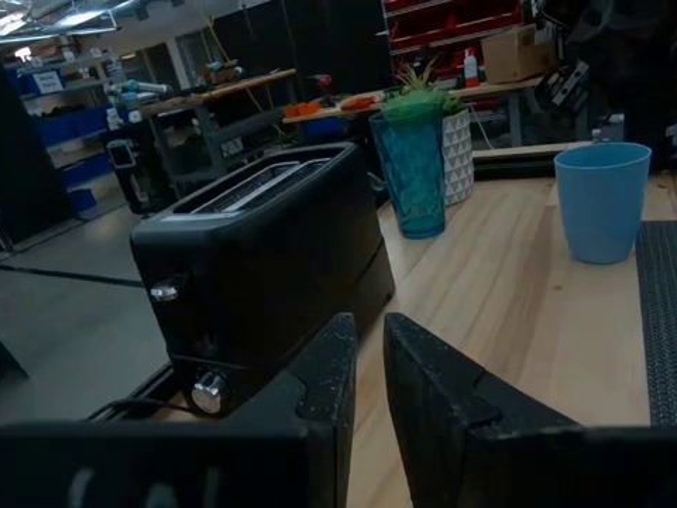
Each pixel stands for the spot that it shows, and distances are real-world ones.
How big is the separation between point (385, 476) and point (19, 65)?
5889 mm

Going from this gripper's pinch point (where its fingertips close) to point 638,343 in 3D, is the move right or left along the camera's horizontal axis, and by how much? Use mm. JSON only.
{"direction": "right", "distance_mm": 217}

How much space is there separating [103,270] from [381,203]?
316.6 cm

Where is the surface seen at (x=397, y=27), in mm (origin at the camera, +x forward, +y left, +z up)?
(4409, -561, 2182)

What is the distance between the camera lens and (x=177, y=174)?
12.522ft

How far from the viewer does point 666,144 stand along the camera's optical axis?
0.61m

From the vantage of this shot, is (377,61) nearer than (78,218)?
Yes

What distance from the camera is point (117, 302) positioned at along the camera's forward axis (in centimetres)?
275.0

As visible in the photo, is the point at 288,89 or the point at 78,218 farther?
the point at 78,218

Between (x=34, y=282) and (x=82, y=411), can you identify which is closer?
(x=82, y=411)

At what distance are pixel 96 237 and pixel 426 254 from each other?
14.314ft

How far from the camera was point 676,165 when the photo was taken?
0.62m

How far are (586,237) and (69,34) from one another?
598.2 centimetres

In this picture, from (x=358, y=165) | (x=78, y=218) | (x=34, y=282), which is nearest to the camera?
(x=358, y=165)

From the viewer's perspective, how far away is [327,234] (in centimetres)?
36.4

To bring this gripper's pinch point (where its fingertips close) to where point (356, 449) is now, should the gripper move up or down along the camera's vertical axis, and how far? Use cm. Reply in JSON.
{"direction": "down", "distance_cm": 11.4}

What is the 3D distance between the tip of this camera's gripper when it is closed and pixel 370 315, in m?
0.32

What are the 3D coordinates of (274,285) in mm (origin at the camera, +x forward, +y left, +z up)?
(317, 45, -22)

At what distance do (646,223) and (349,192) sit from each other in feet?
1.15

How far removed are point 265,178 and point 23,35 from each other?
5.71 metres

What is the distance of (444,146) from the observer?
64.9 cm

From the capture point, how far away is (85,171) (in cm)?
542.4

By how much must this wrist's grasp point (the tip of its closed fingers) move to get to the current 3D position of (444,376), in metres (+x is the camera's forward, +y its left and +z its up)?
(-0.037, -0.008, 0.001)

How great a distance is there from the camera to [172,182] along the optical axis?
3.81m

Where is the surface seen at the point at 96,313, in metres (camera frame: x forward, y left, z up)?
(2.689, 1.442, -0.357)

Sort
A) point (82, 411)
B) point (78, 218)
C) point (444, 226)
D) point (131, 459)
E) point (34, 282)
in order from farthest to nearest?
1. point (78, 218)
2. point (34, 282)
3. point (82, 411)
4. point (444, 226)
5. point (131, 459)

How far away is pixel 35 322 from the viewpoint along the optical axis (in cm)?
274.1
